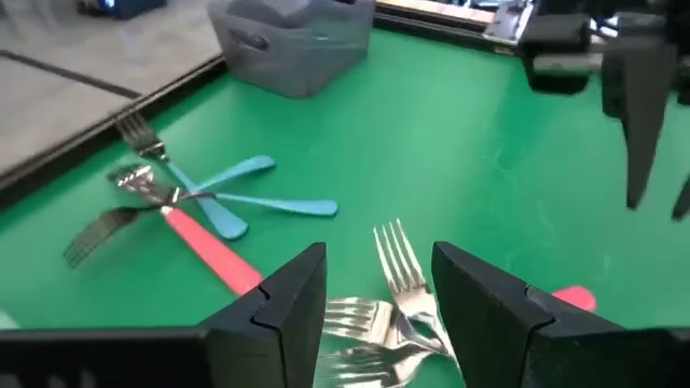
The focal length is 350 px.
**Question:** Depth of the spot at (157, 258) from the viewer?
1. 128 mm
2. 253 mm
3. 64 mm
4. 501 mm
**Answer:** 2.

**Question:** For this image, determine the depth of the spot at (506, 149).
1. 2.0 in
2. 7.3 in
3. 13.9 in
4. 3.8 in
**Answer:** 3.

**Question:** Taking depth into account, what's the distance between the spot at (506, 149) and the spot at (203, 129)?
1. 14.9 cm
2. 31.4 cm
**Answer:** 2.

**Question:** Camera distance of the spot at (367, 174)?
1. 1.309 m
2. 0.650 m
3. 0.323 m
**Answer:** 3.

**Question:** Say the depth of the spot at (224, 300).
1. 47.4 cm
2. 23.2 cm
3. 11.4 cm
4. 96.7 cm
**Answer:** 2.

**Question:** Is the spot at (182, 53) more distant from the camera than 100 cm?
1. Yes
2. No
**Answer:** 1.

